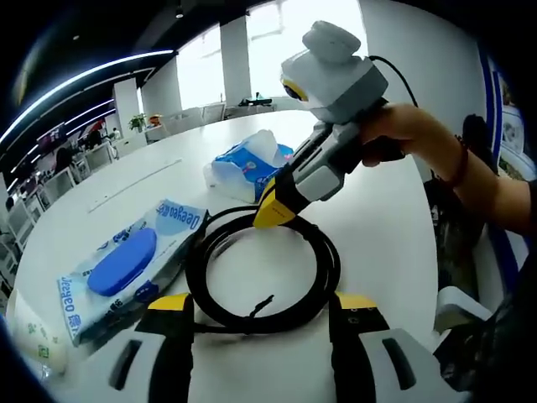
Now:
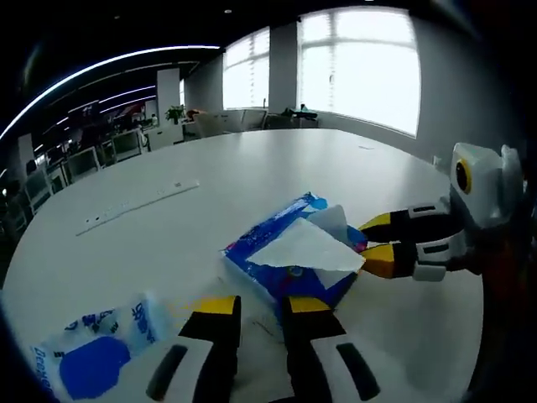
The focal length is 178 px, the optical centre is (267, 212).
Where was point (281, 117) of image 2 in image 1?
[239, 108]
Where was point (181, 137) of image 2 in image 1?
[145, 143]
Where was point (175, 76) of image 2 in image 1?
[132, 86]
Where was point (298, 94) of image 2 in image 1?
[251, 84]
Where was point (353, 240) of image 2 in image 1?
[283, 152]
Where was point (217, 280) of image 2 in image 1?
[210, 188]
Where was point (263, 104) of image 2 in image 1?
[220, 99]
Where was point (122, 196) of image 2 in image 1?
[121, 181]
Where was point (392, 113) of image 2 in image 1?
hidden
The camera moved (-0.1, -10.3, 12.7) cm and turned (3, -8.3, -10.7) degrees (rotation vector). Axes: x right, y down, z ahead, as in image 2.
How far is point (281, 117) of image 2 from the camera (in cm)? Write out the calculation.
Same point in image 1: (239, 108)
Lens distortion: too large to triangulate
Estimated depth: about 219.5 cm
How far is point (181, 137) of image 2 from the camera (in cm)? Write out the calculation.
Same point in image 1: (145, 143)
Lens distortion: too large to triangulate
Estimated depth: about 268.0 cm
